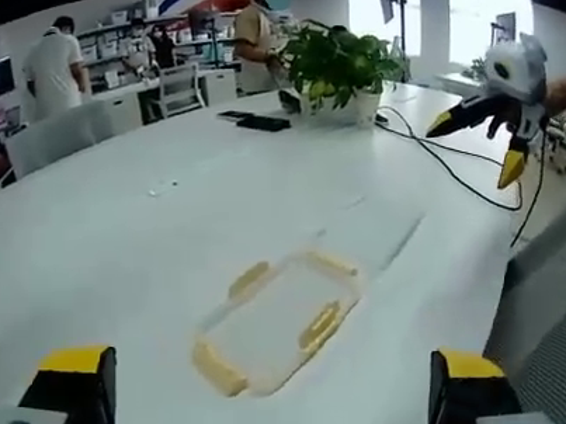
<question>How far is the spot at pixel [215, 382] from where the picture was taken? Use a full sentence.</question>
<answer>The spot at pixel [215, 382] sits 23.4cm from the camera.</answer>
<question>The spot at pixel [216, 323] or the spot at pixel [163, 361], farther from camera? Use a full sentence.</question>
<answer>Of the two, the spot at pixel [216, 323] and the spot at pixel [163, 361], the farther is the spot at pixel [216, 323].</answer>
<question>Can you see whether the spot at pixel [160, 100] or the spot at pixel [247, 200] is farther from the camera? Use a full sentence.</question>
<answer>Checking the spot at pixel [160, 100] against the spot at pixel [247, 200], the farther from the camera turns out to be the spot at pixel [160, 100].</answer>
<question>Okay, the spot at pixel [194, 341] versus the spot at pixel [44, 162]: which one's closer to the camera? Use a full sentence.</question>
<answer>Looking at the spot at pixel [194, 341] and the spot at pixel [44, 162], the camera sits closer to the spot at pixel [194, 341].</answer>
